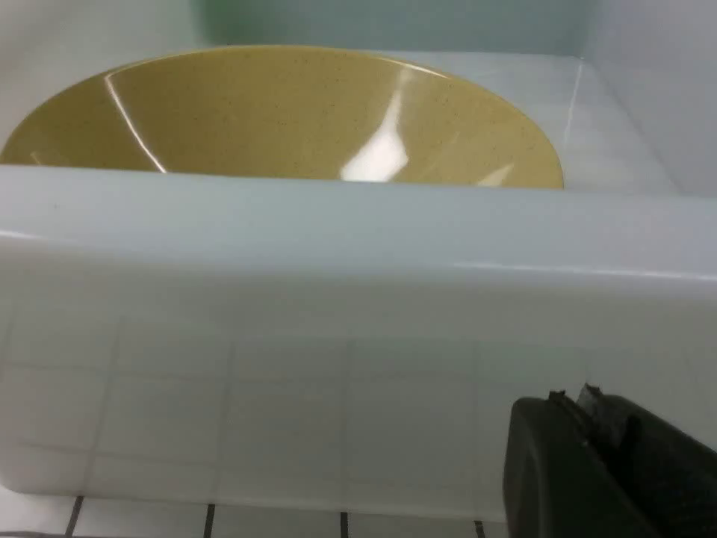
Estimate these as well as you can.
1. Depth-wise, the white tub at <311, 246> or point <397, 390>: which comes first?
It's the white tub at <311, 246>.
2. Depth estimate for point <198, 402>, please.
I'd estimate 18.5 cm.
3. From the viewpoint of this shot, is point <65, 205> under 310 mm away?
yes
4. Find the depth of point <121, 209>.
Looks like 12.8 cm.
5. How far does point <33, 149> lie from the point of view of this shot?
Somewhere near 26.5 cm.
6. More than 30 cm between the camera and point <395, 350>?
no
